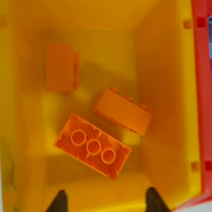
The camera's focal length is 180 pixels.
Operator: For the log: distance between the spot at pixel (204, 12) and the spot at pixel (143, 107), in millimeters? Roughly is fine. Tell me briefly.
Robot: Looks like 79 mm.
Operator: Straight-line distance, the spot at pixel (112, 158) to the spot at pixel (210, 12), in millimeters? Roughly is fine. Answer in a sentence.
Robot: The distance is about 150 mm.
Operator: Report the depth value at the spot at pixel (152, 113). I need it in millimeters. Roughly is fine. Tell me briefly.
Robot: Close to 160 mm.
Operator: Find the distance between the spot at pixel (112, 158) and the camera. I need it in millimeters. Roughly is fine. Tell me briefly.
Robot: Looks like 163 mm.
Operator: Is the spot at pixel (147, 40) less than 70 mm away from where the picture was taken?
Robot: no
